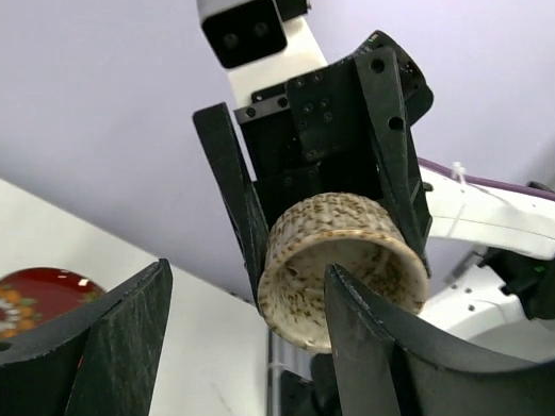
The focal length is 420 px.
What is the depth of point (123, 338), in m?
0.101
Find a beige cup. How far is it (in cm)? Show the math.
Location: (345, 229)
Opposite edges: (258, 301), (401, 238)
Size in pixels = sqrt((401 - 258)^2 + (301 - 238)^2) = 156 px
Physical size: about 6.6 cm
Distance from the camera = focal length * physical size / size in pixels = 420 * 6.6 / 156 = 17.8 cm
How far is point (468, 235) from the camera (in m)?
0.393
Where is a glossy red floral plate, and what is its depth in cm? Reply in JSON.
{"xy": [31, 297], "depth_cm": 51.4}
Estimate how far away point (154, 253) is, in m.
0.784
